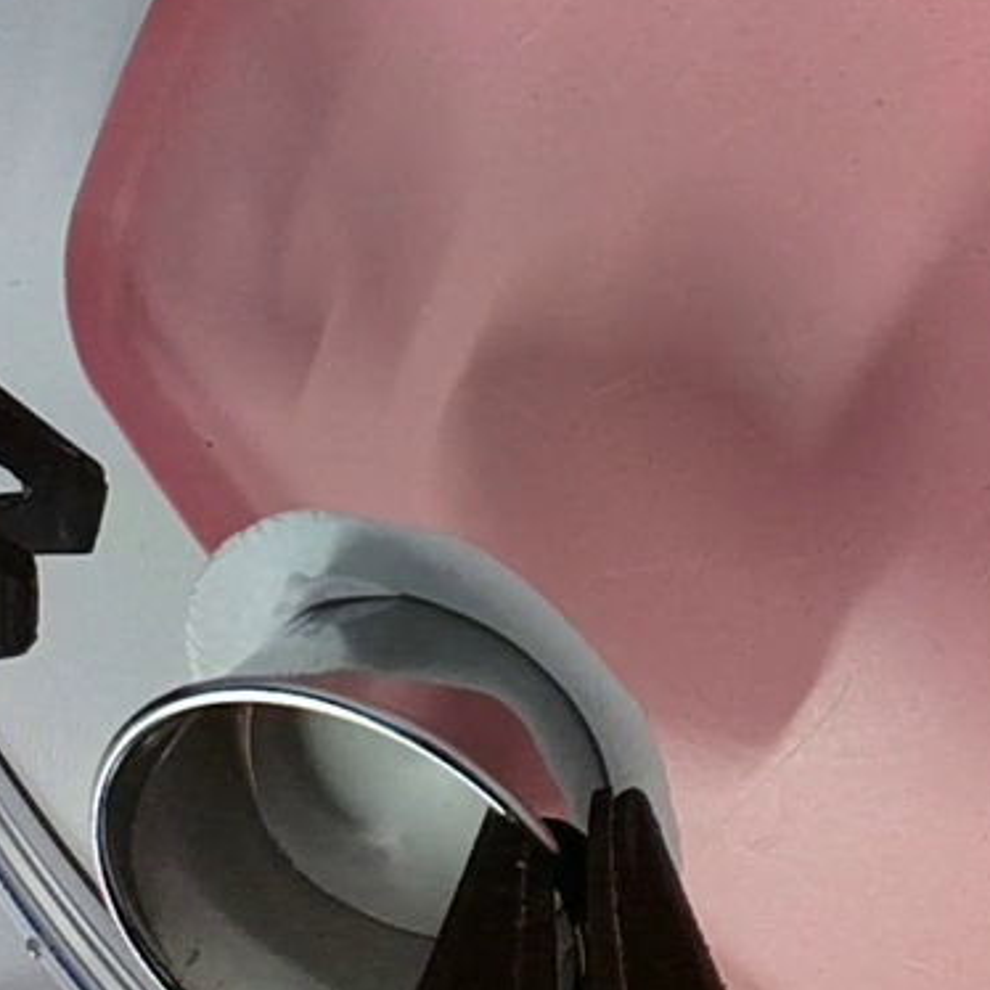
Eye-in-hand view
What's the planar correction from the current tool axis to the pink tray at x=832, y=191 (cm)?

In the gripper's own frame, pointing the fingers straight at the pink tray at x=832, y=191 calls for a shift of 3.3 cm to the right and 5.4 cm up.

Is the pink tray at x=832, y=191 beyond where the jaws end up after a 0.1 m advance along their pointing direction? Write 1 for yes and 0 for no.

0

